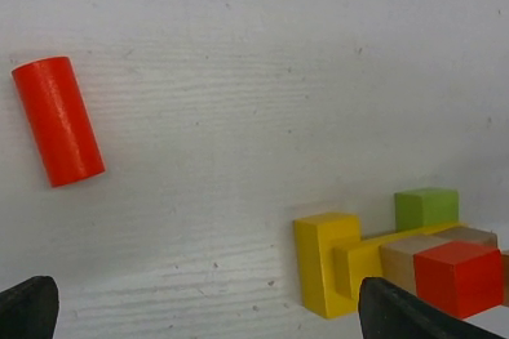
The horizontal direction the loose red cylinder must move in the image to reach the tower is right.
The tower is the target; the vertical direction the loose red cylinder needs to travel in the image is down.
